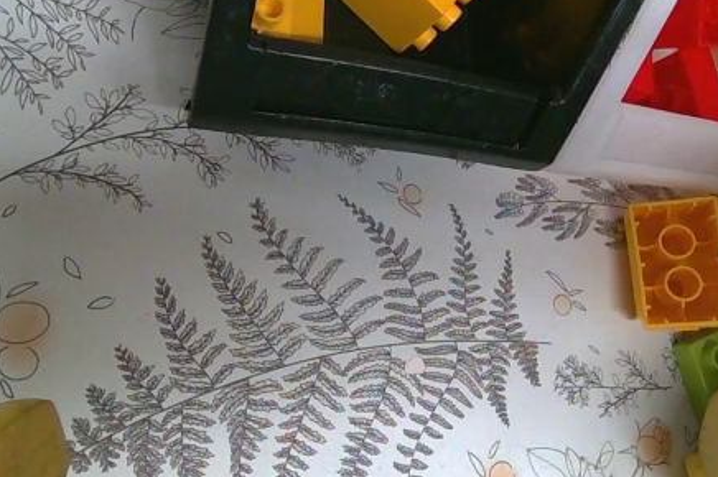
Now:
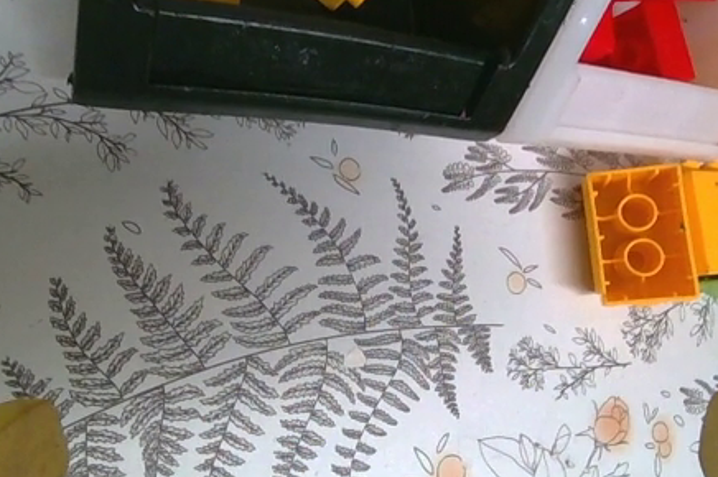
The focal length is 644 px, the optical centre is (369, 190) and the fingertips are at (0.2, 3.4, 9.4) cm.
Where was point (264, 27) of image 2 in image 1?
[350, 64]
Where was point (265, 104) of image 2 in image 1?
[347, 131]
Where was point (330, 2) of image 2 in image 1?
[397, 46]
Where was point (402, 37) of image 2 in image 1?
[466, 75]
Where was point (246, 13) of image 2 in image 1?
[336, 53]
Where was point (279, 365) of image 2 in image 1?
[348, 367]
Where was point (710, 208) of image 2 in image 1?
out of view
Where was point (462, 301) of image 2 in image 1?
[512, 318]
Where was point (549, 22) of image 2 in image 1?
[596, 64]
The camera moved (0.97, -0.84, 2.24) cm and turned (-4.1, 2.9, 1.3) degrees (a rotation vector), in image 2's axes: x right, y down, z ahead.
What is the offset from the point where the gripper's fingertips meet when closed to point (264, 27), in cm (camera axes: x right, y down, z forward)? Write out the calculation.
Same point in image 1: (350, 64)
Lens distortion: small
With the camera's turn undone = (350, 64) rotated by (4.1, -2.9, -1.3) degrees = (313, 16)
Disparity in x = 313 − 264 = 49 px
Pixels from centre = 313 − 369 = -56 px
Depth = (focal length × move right − pixels from centre × move ahead) ÷ disparity = (644 × 0.97 − (-56) × 2.24) ÷ 49 = (624.68 − (-125.44)) ÷ 49 = 750.12 ÷ 49 = 15.3 cm
Right of the camera = (x − centre x) × depth ÷ focal length = (264 − 369) × 15.3 ÷ 644 = -2.5 cm
Down from the camera = (y − centre y) × depth ÷ focal length = (27 − 190) × 15.3 ÷ 644 = -3.9 cm
From the fingertips = (right, down, depth) − fingertips = (-2.5, -3.9, 15.3) − (0.2, 3.4, 9.4) = (-2.7, -7.3, 5.9) cm
Would closing now pinch that exact spot? no
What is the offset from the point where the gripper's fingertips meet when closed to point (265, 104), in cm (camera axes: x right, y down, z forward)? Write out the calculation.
Same point in image 1: (347, 131)
Lens distortion: small
With the camera's turn undone = (347, 131) rotated by (4.1, -2.9, -1.3) degrees = (312, 85)
Disparity in x = 312 − 265 = 47 px
Pixels from centre = 312 − 369 = -57 px
Depth = (focal length × move right − pixels from centre × move ahead) ÷ disparity = (644 × 0.97 − (-57) × 2.24) ÷ 47 = (624.68 − (-127.68)) ÷ 47 = 752.36 ÷ 47 = 16.0 cm
Right of the camera = (x − centre x) × depth ÷ focal length = (265 − 369) × 16.0 ÷ 644 = -2.6 cm
Down from the camera = (y − centre y) × depth ÷ focal length = (104 − 190) × 16.0 ÷ 644 = -2.1 cm
From the fingertips = (right, down, depth) − fingertips = (-2.6, -2.1, 16.0) − (0.2, 3.4, 9.4) = (-2.8, -5.5, 6.6) cm
Would closing now pinch that exact spot? no
